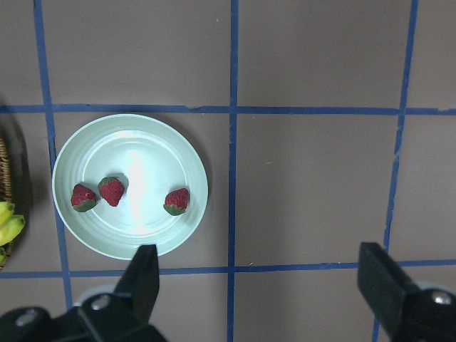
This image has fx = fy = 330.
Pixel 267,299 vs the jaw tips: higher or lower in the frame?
lower
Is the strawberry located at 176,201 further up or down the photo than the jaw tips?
up
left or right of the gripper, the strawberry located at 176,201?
left
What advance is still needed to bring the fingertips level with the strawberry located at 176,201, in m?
0.27 metres
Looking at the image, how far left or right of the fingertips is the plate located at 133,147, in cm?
left by 15 centimetres
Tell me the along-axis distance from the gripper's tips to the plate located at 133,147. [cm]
29 centimetres
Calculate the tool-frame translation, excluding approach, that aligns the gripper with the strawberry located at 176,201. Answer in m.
left by 0.09 metres / down by 0.06 metres
